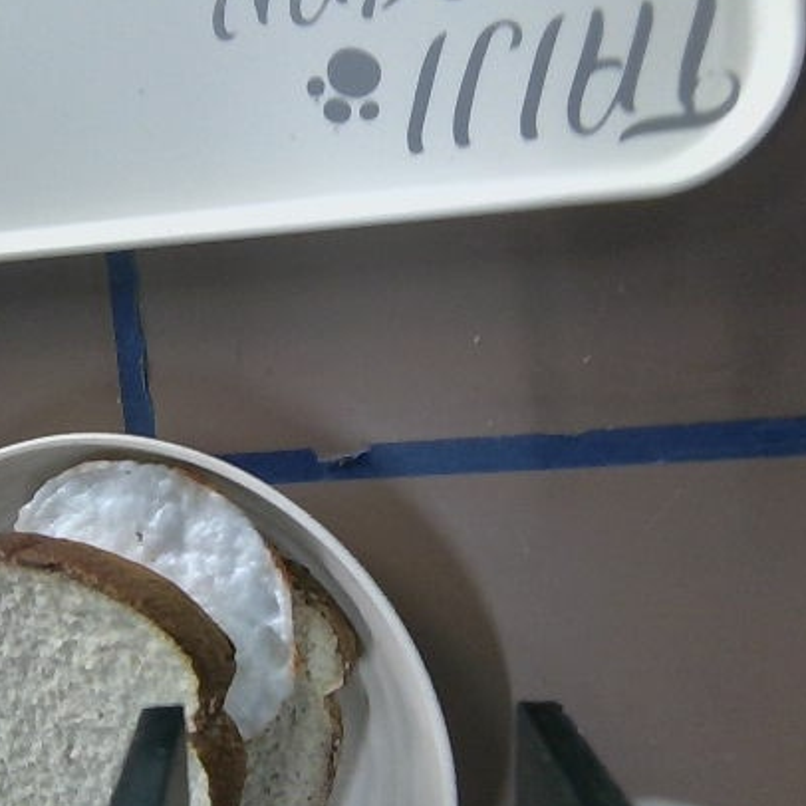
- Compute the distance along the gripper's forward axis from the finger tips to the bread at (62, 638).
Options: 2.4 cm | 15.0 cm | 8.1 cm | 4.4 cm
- 8.1 cm
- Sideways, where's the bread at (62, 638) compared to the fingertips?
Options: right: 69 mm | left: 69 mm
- left: 69 mm
